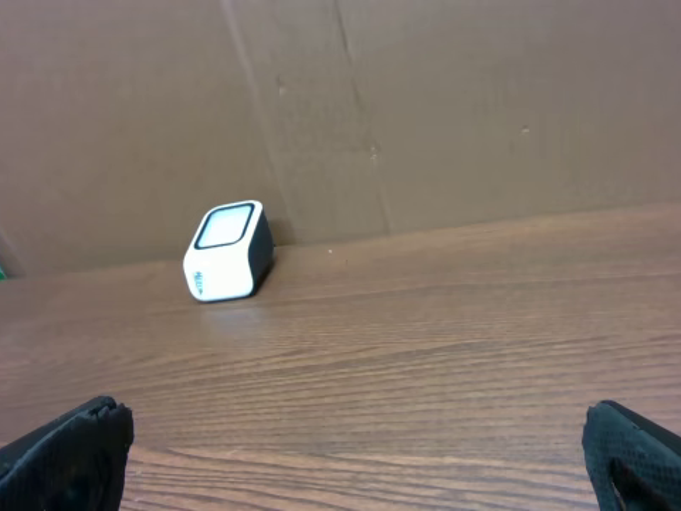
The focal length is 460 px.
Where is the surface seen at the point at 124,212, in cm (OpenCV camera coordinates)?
(-36.5, -7.3, 79.8)

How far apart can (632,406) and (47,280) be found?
3.018ft

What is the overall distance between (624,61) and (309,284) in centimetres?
43.8

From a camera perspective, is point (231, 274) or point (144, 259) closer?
point (231, 274)

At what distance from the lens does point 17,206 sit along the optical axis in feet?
2.88

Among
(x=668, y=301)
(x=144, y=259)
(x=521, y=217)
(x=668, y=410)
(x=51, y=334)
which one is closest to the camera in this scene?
(x=668, y=410)

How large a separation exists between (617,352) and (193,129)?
1.976 ft

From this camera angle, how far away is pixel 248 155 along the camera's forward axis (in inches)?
26.46

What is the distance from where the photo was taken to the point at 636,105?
1.628 ft

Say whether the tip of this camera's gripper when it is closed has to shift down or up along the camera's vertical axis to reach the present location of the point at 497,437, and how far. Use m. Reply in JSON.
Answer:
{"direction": "down", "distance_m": 0.088}

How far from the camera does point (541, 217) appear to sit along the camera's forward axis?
0.58m

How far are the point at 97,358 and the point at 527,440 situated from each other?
47.4 centimetres

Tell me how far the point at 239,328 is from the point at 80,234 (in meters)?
0.51

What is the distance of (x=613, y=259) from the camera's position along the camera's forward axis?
1.486 ft

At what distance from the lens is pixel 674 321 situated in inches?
13.92

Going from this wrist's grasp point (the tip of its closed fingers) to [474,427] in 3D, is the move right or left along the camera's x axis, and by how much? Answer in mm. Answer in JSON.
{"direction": "right", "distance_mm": 88}

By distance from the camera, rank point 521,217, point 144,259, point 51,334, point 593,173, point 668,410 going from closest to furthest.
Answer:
point 668,410 → point 593,173 → point 521,217 → point 51,334 → point 144,259

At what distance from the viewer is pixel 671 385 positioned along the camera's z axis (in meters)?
0.30

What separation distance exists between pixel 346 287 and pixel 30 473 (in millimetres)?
478

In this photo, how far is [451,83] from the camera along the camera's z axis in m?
0.54

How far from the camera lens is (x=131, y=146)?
2.389 ft

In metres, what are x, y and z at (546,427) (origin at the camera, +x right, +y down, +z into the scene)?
(0.138, 0.115, 0.299)

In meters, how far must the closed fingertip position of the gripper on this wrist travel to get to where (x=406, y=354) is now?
0.32

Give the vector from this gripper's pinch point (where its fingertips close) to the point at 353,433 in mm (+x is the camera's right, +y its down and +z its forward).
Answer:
(5, 98, 246)

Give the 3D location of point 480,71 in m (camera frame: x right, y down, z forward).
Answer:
(0.164, -0.216, 0.529)

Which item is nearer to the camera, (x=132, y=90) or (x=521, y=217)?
(x=521, y=217)

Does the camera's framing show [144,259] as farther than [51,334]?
Yes
